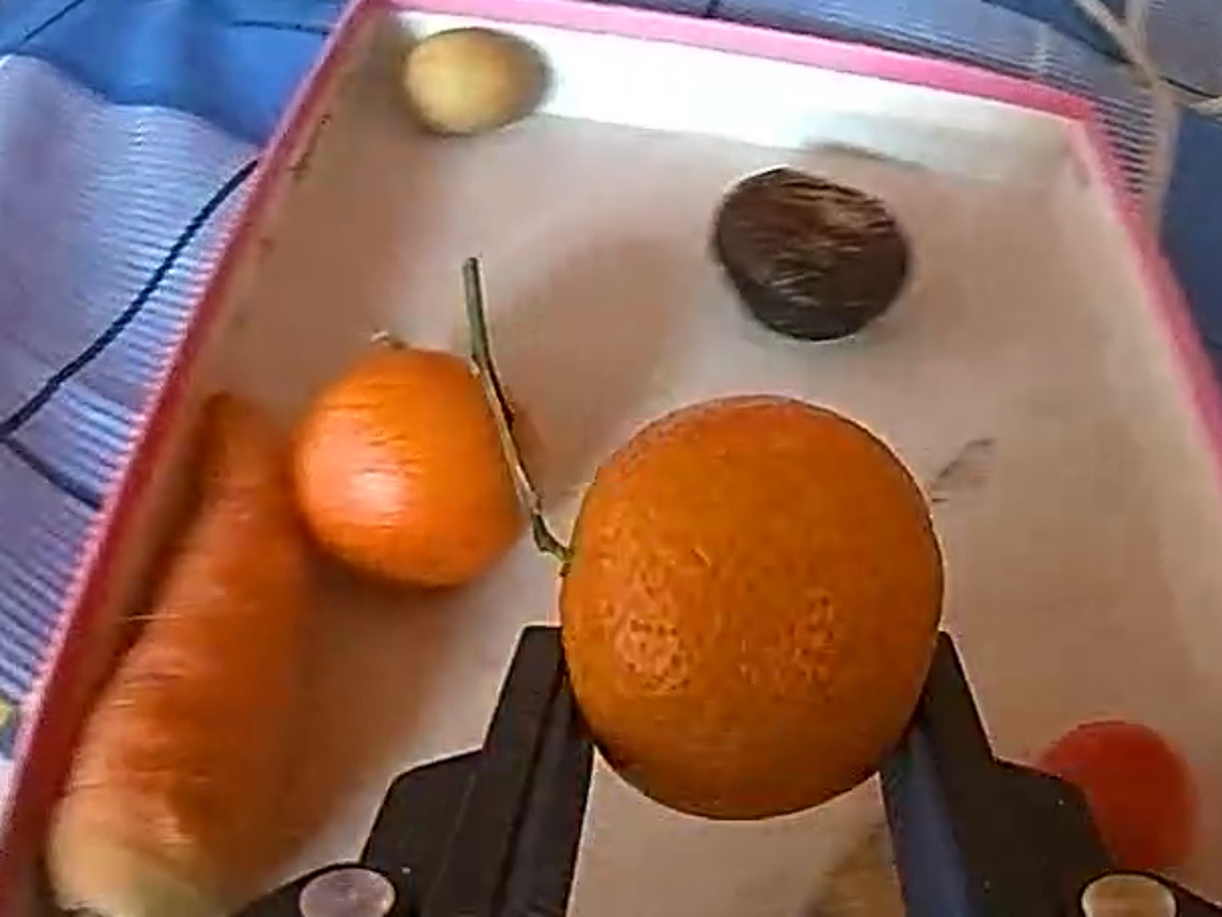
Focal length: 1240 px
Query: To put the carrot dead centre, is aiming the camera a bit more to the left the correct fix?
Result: yes
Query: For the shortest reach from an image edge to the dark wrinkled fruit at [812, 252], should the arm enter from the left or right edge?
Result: right
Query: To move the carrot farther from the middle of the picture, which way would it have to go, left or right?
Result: left
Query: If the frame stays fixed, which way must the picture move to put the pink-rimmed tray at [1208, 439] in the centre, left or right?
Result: left
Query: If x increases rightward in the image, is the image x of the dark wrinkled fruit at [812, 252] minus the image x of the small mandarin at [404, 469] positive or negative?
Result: positive
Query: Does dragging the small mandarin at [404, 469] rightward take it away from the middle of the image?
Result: no
